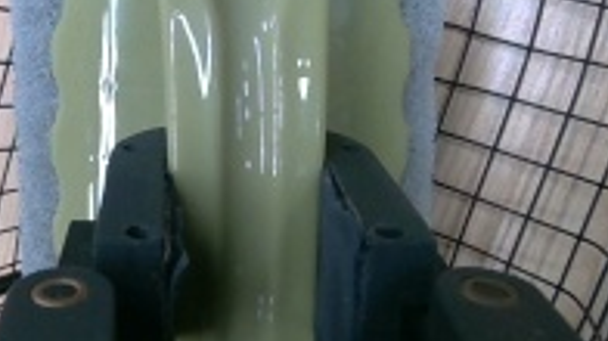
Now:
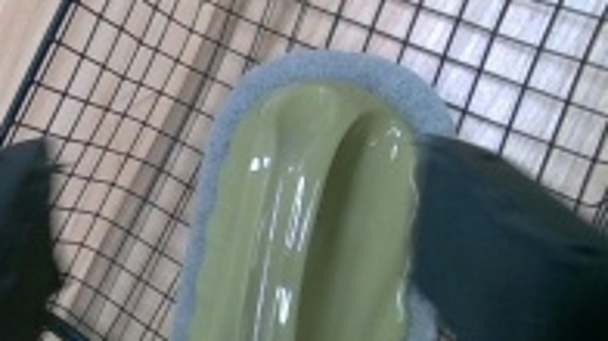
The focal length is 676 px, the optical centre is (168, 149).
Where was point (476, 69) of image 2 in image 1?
out of view
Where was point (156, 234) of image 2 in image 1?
hidden
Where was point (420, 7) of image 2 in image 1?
out of view
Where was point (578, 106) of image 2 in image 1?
out of view
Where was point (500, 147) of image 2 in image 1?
out of view
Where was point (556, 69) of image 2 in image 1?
out of view
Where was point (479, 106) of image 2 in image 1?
out of view
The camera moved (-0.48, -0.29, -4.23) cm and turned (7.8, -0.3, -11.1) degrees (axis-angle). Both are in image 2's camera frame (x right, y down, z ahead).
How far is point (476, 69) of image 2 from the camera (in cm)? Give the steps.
Match in image 1: out of view, so can't triangulate
Depth by eye ≈ 21.8 cm
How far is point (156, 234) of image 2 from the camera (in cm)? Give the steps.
Match in image 1: hidden, so can't triangulate
Depth by eye ≈ 25.6 cm
